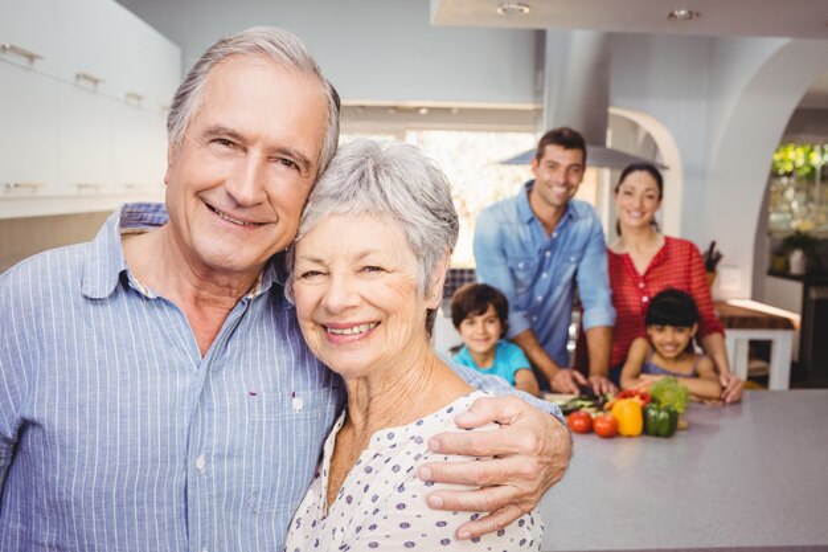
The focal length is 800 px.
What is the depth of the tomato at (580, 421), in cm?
217.4
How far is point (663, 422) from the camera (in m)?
2.13
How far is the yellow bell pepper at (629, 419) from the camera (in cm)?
213.9
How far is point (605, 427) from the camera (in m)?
2.13
